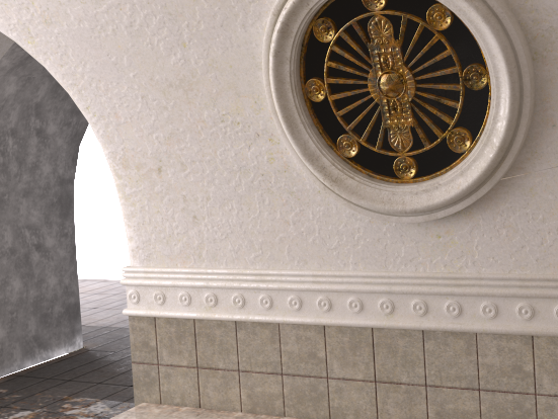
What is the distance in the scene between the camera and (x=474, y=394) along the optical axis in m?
3.97

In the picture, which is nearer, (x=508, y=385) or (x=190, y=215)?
(x=508, y=385)

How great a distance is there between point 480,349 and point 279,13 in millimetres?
1714

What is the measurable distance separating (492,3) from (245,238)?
5.66 ft

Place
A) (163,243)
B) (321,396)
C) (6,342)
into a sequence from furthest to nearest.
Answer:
(6,342)
(163,243)
(321,396)

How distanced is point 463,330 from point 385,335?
1.27 feet

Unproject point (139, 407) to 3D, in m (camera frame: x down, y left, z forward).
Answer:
(1.03, 0.73, 4.82)

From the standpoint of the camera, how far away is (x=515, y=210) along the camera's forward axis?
3759 mm

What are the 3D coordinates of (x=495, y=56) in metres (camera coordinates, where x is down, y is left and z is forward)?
(-0.61, -0.86, 3.50)

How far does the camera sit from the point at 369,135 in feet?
14.1

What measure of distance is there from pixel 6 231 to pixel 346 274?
14.4 ft

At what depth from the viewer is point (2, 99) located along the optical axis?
7.33 metres

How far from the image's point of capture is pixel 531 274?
3.77 m

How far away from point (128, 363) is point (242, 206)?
3764 mm

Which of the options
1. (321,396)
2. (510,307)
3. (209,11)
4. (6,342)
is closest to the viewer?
(510,307)

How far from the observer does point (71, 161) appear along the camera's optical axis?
27.3 feet

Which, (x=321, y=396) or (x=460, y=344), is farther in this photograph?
(x=321, y=396)

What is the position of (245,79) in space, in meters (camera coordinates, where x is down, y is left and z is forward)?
(-0.61, 0.15, 4.18)

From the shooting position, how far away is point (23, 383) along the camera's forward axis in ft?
24.4

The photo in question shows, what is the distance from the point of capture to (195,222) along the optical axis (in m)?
4.59

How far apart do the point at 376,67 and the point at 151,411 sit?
2166mm

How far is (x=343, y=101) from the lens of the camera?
14.1 ft

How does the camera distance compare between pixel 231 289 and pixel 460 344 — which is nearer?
pixel 460 344
